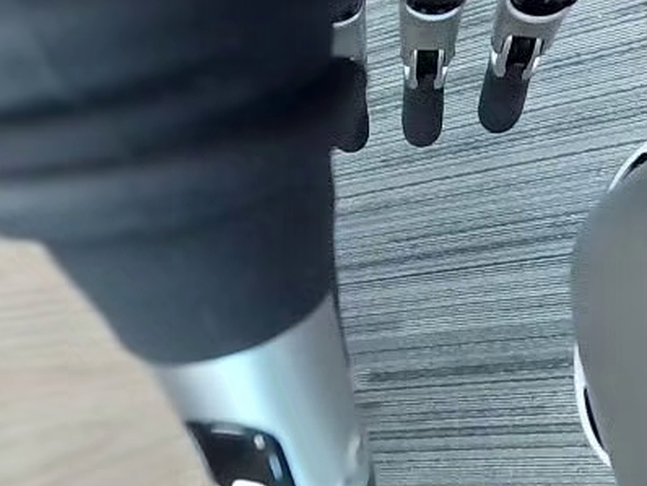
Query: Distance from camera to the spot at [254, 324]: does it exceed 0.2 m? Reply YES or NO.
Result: NO
